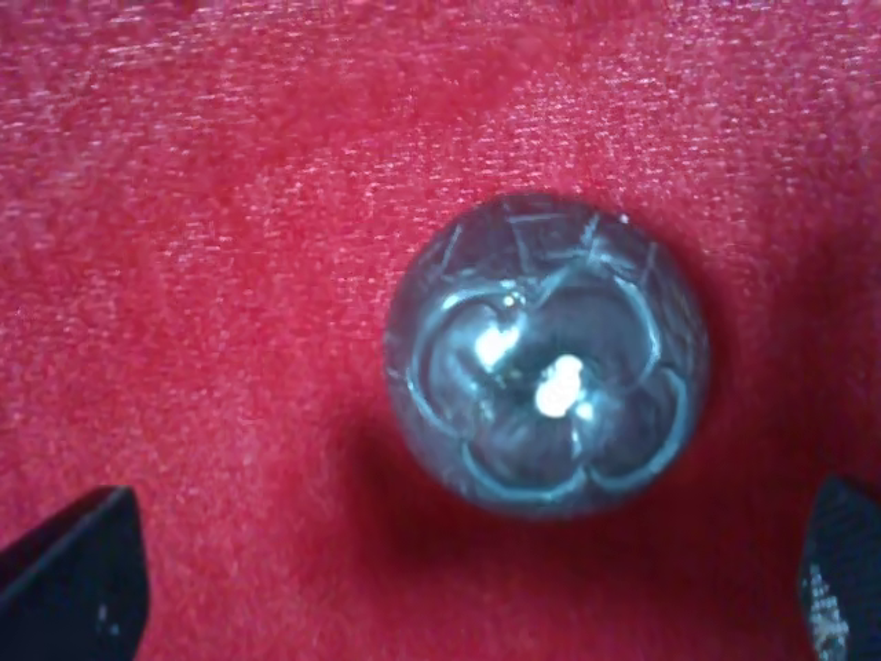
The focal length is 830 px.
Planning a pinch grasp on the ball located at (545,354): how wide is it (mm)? about 56 millimetres
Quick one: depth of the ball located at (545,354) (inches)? about 5 inches
